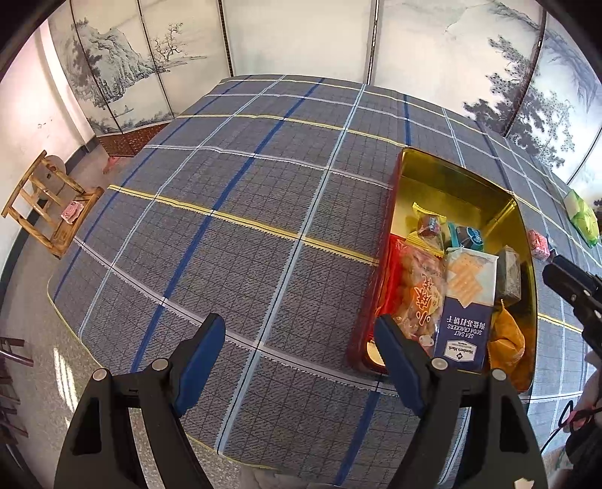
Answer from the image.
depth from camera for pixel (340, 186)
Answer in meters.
0.258 m
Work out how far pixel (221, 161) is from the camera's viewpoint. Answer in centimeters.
28.9 cm
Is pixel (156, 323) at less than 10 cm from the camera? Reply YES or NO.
NO
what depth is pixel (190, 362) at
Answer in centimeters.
7.1 cm
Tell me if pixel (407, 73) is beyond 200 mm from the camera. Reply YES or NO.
YES
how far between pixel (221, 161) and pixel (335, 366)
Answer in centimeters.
28.5 cm
